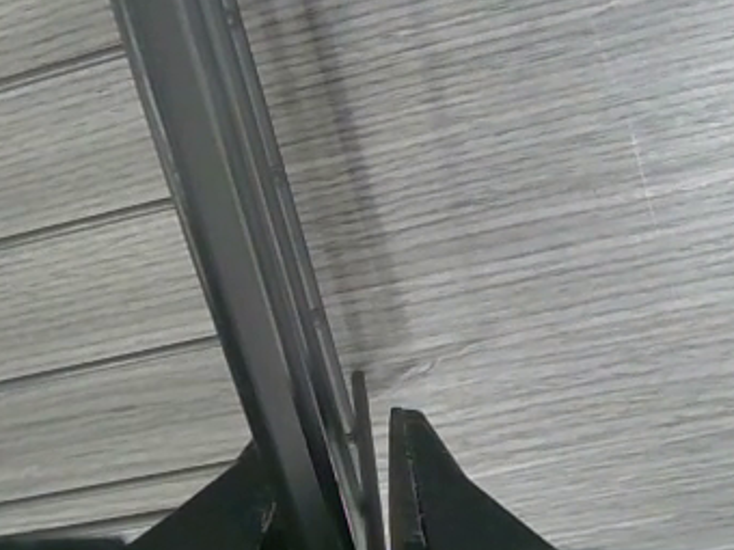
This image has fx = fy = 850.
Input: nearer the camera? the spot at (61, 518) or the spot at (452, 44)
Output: the spot at (452, 44)
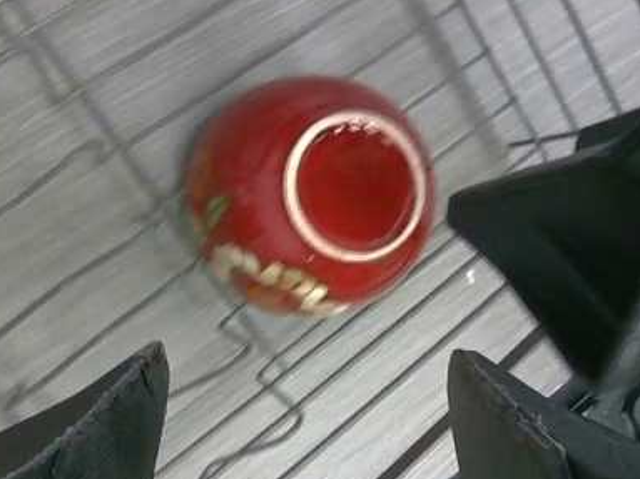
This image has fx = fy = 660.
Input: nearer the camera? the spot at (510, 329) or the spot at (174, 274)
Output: the spot at (174, 274)
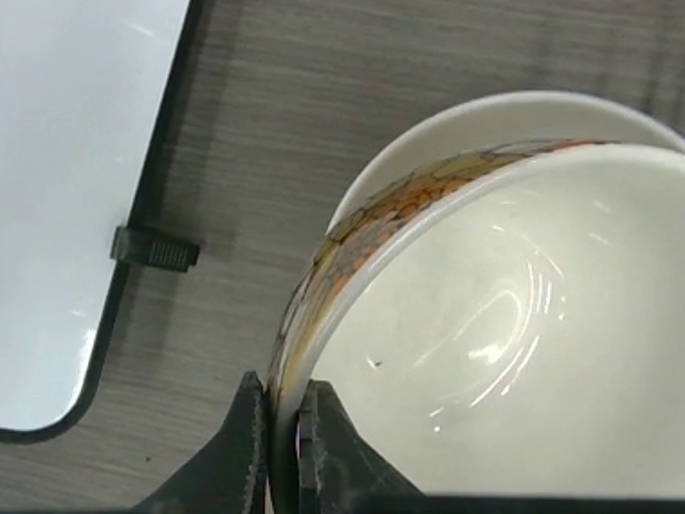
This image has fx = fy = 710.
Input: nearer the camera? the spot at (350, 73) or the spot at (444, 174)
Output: the spot at (444, 174)
